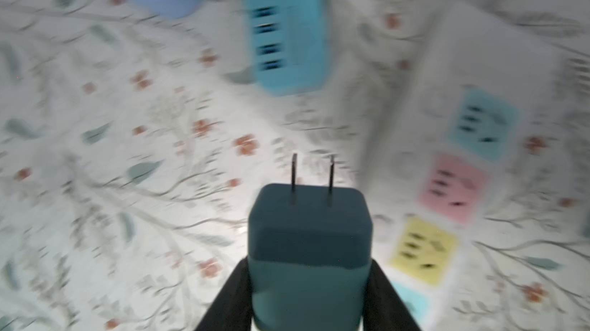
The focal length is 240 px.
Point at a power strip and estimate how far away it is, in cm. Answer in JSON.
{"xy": [286, 13], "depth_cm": 15.2}
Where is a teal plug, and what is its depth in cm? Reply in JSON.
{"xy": [310, 224], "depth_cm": 7.6}
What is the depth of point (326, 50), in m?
0.152
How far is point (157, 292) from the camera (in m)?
0.194
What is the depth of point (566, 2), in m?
0.175
